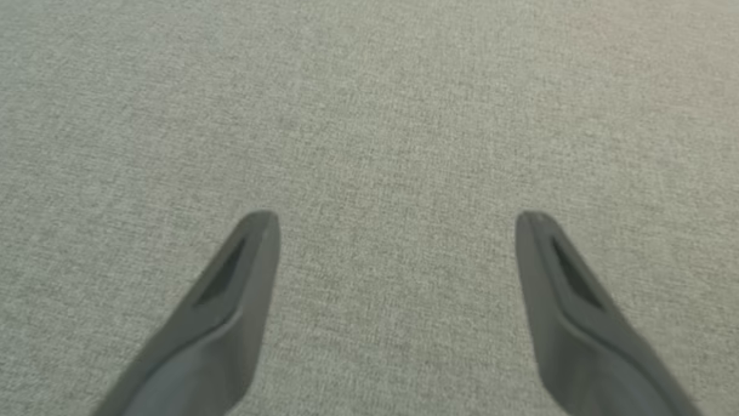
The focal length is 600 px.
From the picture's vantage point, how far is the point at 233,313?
82 mm

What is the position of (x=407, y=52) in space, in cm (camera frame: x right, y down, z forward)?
(1.8, -7.7, 28.9)

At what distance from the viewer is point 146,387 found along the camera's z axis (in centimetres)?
7.1

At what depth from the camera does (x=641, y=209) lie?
0.764 feet

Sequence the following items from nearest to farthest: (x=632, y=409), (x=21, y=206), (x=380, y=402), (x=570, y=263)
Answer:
(x=632, y=409), (x=570, y=263), (x=380, y=402), (x=21, y=206)

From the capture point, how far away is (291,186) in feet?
0.724

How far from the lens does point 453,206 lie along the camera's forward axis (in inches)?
8.77

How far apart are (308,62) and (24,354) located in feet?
0.550

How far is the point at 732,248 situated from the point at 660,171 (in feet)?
0.140

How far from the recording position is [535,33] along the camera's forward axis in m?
0.318

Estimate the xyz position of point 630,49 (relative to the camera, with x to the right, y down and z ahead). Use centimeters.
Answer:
(14.3, -8.7, 31.9)

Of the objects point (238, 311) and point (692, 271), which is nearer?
point (238, 311)

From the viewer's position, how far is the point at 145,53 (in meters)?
0.268

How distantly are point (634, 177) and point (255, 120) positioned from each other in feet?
0.522

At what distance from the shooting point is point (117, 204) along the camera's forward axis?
20.8 centimetres

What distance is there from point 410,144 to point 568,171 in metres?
0.066

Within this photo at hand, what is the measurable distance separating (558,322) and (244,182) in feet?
0.524

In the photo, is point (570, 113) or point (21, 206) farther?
point (570, 113)

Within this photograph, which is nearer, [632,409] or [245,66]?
[632,409]

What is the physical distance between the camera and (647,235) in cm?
22.4

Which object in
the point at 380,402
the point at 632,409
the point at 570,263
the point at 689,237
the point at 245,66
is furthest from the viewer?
the point at 245,66

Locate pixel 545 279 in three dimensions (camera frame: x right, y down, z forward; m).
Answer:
(0.026, 0.010, 0.087)

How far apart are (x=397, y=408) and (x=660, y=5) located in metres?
0.331
